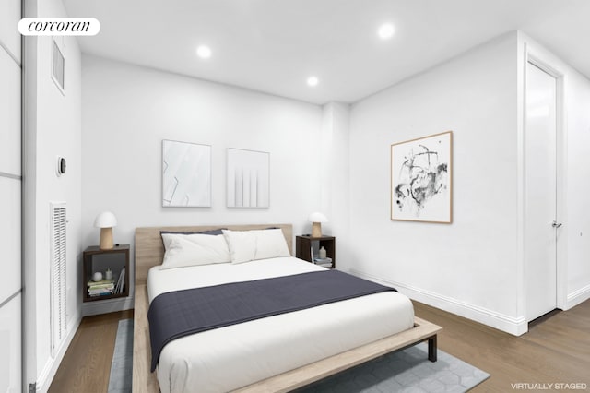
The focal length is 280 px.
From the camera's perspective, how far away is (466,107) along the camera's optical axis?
2961 mm

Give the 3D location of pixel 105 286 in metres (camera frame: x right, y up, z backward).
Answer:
(-1.84, -0.87, -2.75)

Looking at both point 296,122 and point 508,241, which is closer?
point 508,241

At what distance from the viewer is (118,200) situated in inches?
123

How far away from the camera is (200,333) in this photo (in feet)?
4.99

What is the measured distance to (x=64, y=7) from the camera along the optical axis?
7.54 ft

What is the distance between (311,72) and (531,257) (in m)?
3.07

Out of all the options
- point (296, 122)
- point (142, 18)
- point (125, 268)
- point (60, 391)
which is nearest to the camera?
point (60, 391)

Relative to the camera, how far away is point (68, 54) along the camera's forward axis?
2477 millimetres

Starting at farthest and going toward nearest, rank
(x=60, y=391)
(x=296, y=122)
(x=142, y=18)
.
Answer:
1. (x=296, y=122)
2. (x=142, y=18)
3. (x=60, y=391)

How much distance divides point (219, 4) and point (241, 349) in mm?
2497

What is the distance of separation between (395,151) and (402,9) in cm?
176

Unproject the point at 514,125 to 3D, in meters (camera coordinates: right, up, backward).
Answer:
(2.00, 0.64, -2.56)

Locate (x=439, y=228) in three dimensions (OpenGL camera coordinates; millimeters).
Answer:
(1641, -362, -3211)

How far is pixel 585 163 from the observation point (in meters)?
3.49

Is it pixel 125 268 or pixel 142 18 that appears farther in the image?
pixel 125 268

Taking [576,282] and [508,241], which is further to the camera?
[576,282]

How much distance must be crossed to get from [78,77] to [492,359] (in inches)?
178

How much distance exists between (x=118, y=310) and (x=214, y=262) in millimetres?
1198

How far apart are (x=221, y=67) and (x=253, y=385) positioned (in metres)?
3.17

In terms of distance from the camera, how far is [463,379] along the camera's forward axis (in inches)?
75.2

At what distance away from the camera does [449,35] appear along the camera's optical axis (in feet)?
8.77

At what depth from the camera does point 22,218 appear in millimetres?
1578
